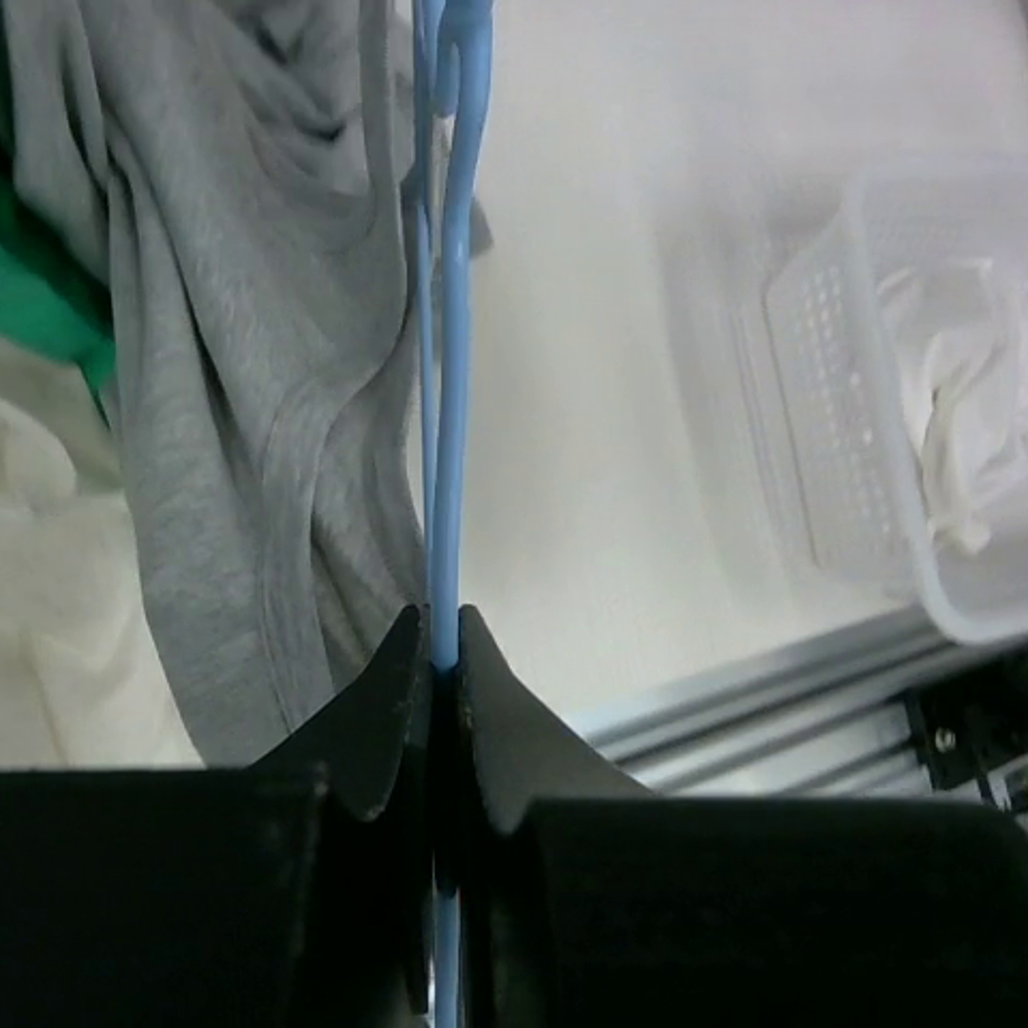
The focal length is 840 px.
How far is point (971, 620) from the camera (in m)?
0.425
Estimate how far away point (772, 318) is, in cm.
53.4
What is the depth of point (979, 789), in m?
0.556
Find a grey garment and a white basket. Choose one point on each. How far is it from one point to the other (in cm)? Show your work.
Grey garment: pixel (170, 150), depth ≈ 24.5 cm
White basket: pixel (1026, 215), depth ≈ 54.0 cm
Gap across the image ≈ 47.3 cm
Depth gap = 54.0 − 24.5 = 29.5 cm
Distance = √(gap across the image² + depth gap²) = √(47.3² + 29.5²) = 55.7 cm
